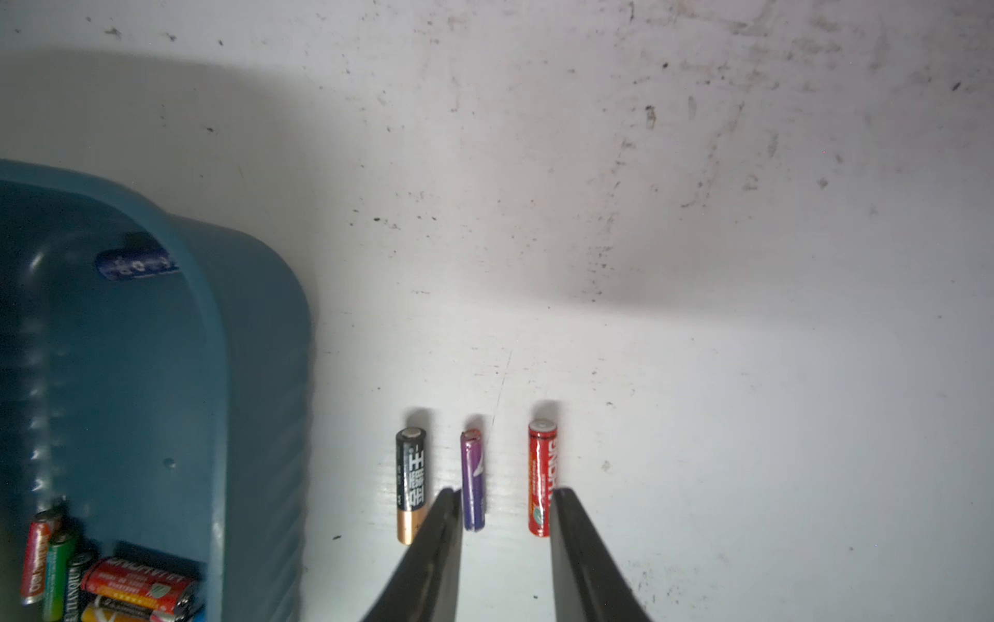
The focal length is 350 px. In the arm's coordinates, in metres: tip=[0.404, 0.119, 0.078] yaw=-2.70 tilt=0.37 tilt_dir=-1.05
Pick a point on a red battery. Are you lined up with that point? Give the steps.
Red battery: at (543, 461)
Where the gripper would land: (505, 408)
Error right in the image ≈ 0.017 m
Error up in the image ≈ -0.018 m
Image right, in the arm's axes = (cos(yaw), sin(yaw)) = (cos(-2.70), sin(-2.70)) = (-0.904, -0.427)
Image up, in the arm's axes = (-sin(yaw), cos(yaw)) = (0.427, -0.904)
Move = error right × image right + error up × image up = 0.017 × (-0.904, -0.427) + (-0.018) × (0.427, -0.904) = (-0.023, 0.009) m
New position = tip + move = (0.404, 0.119) + (-0.023, 0.009) = (0.381, 0.128) m
Length of the move = √((-0.023)² + 0.009²) = 0.025 m
Lined up (within 0.02 m)? 0.025 ≥ 0.02, so no
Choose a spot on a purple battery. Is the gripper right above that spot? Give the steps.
Purple battery: at (471, 441)
Where the gripper would land: (505, 408)
Error right in the image ≈ -0.016 m
Error up in the image ≈ -0.012 m
Image right, in the arm's axes = (cos(yaw), sin(yaw)) = (cos(-2.70), sin(-2.70)) = (-0.904, -0.427)
Image up, in the arm's axes = (-sin(yaw), cos(yaw)) = (0.427, -0.904)
Move = error right × image right + error up × image up = -0.016 × (-0.904, -0.427) + (-0.012) × (0.427, -0.904) = (0.009, 0.018) m
New position = tip + move = (0.404, 0.119) + (0.009, 0.018) = (0.413, 0.137) m
Length of the move = √(0.009² + 0.018²) = 0.02012 m
Lined up (within 0.02 m)? 0.02012 ≥ 0.02, so no
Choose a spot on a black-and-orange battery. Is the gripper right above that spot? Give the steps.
Black-and-orange battery: at (412, 508)
Where the gripper would land: (505, 408)
Error right in the image ≈ -0.042 m
Error up in the image ≈ -0.041 m
Image right, in the arm's axes = (cos(yaw), sin(yaw)) = (cos(-2.70), sin(-2.70)) = (-0.904, -0.427)
Image up, in the arm's axes = (-sin(yaw), cos(yaw)) = (0.427, -0.904)
Move = error right × image right + error up × image up = -0.042 × (-0.904, -0.427) + (-0.041) × (0.427, -0.904) = (0.020, 0.055) m
New position = tip + move = (0.404, 0.119) + (0.020, 0.055) = (0.424, 0.174) m
Length of the move = √(0.020² + 0.055²) = 0.059 m
Lined up (within 0.02 m)? 0.059 ≥ 0.02, so no
